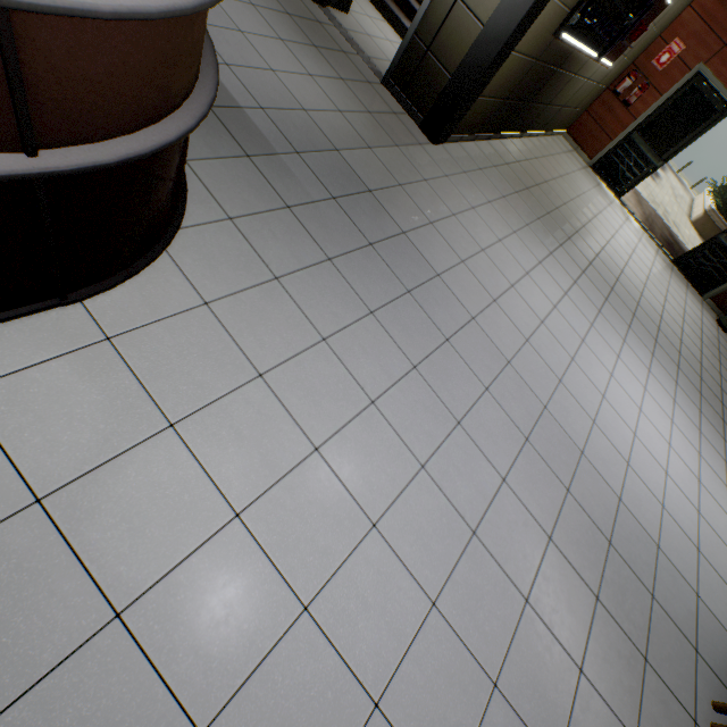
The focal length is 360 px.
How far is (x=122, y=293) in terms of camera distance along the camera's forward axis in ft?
5.90

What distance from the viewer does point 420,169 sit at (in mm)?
4066

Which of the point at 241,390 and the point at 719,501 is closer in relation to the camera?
the point at 241,390

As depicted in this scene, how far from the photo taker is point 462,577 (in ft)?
6.69

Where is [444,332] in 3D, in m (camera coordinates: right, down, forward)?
(0.66, -0.25, 2.96)

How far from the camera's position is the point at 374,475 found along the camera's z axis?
205 cm

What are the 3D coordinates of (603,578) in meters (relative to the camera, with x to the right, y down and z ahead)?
(1.72, 1.54, 2.60)

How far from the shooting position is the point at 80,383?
1.54m

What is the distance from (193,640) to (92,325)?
4.55 ft

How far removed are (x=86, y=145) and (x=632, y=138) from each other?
10.6 metres

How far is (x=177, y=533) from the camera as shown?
1.48m

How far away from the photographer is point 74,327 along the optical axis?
1.62 meters

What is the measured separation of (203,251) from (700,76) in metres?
10.3

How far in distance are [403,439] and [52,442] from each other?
1697mm

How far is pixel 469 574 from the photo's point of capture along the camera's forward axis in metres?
2.07

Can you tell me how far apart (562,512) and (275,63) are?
15.5 feet

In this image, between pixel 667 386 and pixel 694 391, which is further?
pixel 694 391

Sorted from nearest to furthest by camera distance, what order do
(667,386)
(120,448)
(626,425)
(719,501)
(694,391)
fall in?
(120,448) → (626,425) → (719,501) → (667,386) → (694,391)

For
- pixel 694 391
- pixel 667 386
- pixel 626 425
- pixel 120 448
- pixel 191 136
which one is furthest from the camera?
pixel 694 391

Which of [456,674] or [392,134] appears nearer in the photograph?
[456,674]

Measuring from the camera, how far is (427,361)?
270 cm

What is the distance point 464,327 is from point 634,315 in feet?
13.2

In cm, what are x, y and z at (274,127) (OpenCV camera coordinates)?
(-75, -197, 304)
